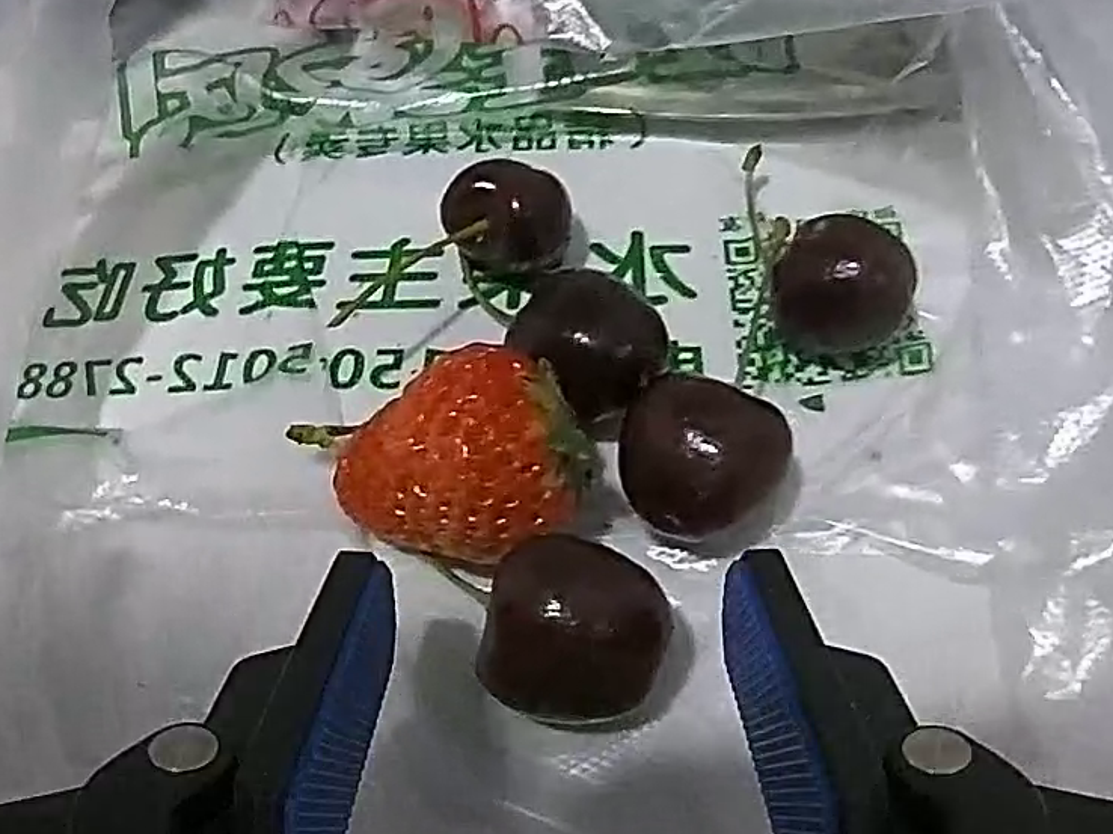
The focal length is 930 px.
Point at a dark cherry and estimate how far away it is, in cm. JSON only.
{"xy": [708, 456], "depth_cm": 14.0}
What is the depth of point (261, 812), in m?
0.07
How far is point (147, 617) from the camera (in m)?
0.15
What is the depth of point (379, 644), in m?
0.11
